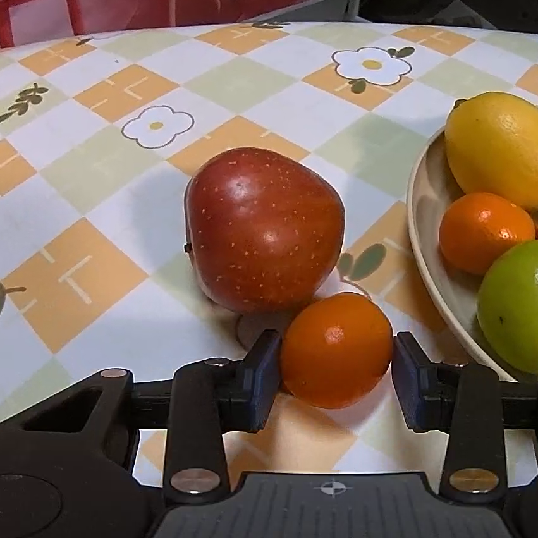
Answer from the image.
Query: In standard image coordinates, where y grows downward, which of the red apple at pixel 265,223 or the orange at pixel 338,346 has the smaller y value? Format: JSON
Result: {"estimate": "the red apple"}
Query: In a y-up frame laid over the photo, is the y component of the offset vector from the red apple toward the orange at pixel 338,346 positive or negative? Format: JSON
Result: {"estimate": "negative"}
